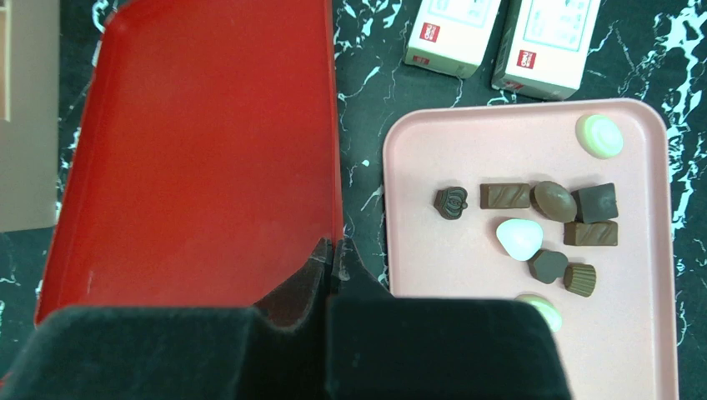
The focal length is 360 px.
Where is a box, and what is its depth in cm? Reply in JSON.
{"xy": [453, 28], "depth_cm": 25.8}
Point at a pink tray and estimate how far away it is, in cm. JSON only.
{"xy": [464, 147], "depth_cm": 29.2}
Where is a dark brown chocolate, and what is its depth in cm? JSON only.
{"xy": [504, 196], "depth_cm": 27.7}
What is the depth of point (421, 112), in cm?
28.0
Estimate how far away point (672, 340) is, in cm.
28.1
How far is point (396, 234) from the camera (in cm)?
29.5
